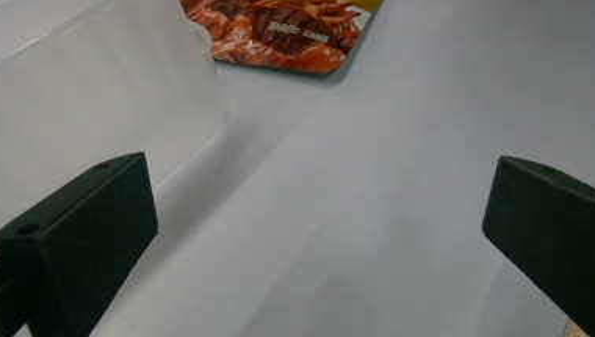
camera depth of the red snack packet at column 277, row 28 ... 23.4 cm
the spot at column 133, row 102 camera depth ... 14.2 cm
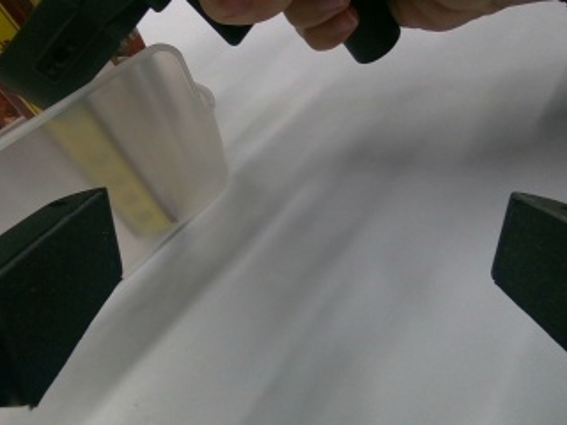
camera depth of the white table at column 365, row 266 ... 16.8 cm
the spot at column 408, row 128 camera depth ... 21.7 cm
